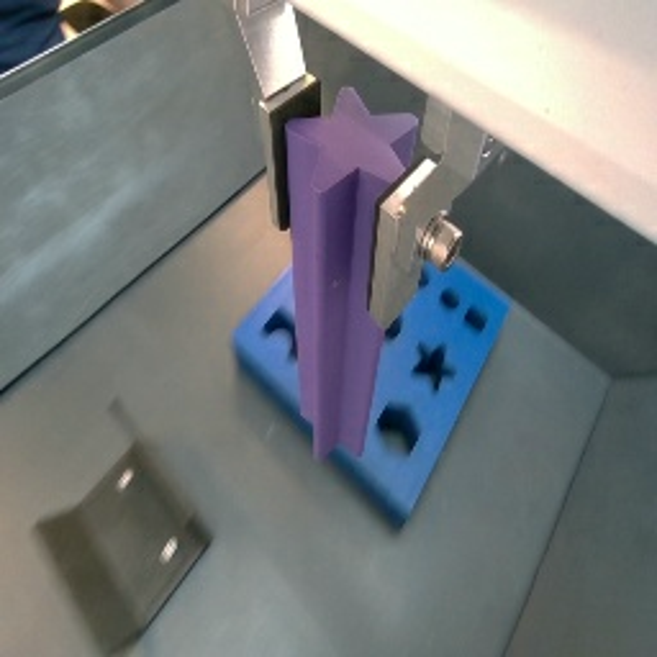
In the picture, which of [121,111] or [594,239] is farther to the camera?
[121,111]

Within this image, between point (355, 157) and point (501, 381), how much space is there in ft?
1.360

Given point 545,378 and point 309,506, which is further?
point 545,378

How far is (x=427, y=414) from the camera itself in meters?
0.401

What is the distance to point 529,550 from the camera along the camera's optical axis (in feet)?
1.296

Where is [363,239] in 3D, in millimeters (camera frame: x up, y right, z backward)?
(23, 14, -137)

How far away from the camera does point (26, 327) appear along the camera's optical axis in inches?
18.34

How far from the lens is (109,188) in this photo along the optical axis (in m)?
0.508

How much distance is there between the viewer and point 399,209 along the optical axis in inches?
4.08

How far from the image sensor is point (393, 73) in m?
0.518

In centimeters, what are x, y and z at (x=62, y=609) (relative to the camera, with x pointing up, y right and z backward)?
(-19.6, -24.0, -36.8)

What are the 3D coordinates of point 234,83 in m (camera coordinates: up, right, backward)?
(0.276, -0.129, -0.596)

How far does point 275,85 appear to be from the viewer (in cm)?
12.6

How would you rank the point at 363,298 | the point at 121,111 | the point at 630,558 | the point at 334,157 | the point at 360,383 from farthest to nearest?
the point at 121,111 > the point at 630,558 > the point at 360,383 > the point at 363,298 > the point at 334,157

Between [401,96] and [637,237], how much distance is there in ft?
0.961

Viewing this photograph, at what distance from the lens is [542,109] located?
6.6 cm

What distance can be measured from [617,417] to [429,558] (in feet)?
0.792

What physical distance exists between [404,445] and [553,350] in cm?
21.9

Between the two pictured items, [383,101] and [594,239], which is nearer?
[594,239]

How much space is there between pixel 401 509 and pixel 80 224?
1.480 ft

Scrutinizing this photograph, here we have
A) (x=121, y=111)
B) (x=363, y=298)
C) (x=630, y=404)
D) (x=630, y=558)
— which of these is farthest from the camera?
(x=121, y=111)

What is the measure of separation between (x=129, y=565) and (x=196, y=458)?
0.316 feet

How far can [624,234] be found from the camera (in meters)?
0.414
